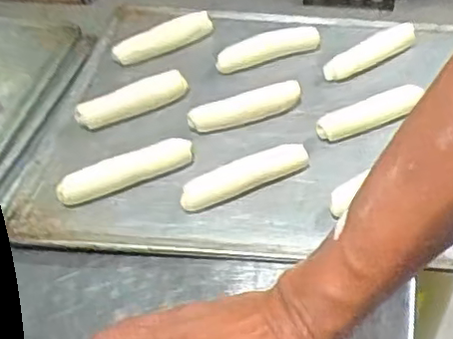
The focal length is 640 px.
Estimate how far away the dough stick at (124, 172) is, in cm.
49.8
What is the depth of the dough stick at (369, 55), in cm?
60.5
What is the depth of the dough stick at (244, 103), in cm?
53.8
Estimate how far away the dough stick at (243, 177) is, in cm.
49.6
